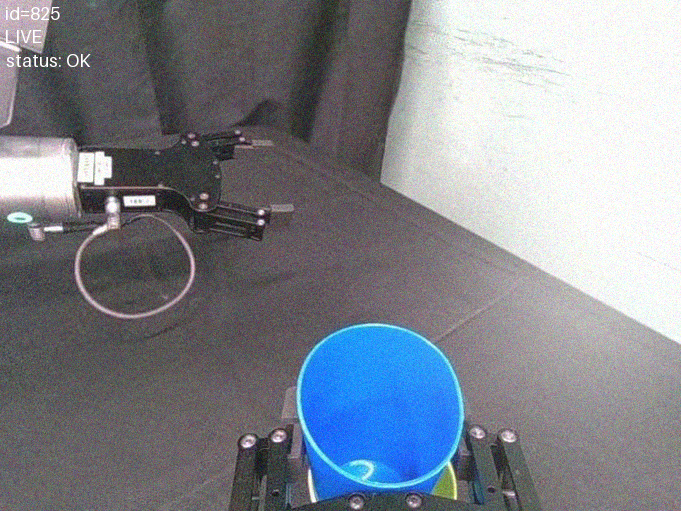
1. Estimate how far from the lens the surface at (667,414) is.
Close to 32.8 cm.
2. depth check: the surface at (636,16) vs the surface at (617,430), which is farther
The surface at (636,16), by depth.
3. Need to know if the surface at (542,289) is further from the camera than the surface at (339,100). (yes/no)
No.
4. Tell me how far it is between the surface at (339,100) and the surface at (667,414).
About 73.3 cm apart.
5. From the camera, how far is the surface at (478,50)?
Somewhere near 76.1 cm.
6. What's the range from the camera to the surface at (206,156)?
Around 34.3 cm.
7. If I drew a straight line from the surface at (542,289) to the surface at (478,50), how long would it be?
My estimate is 49.9 cm.
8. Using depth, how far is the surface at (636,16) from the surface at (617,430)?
I get 54.7 cm.
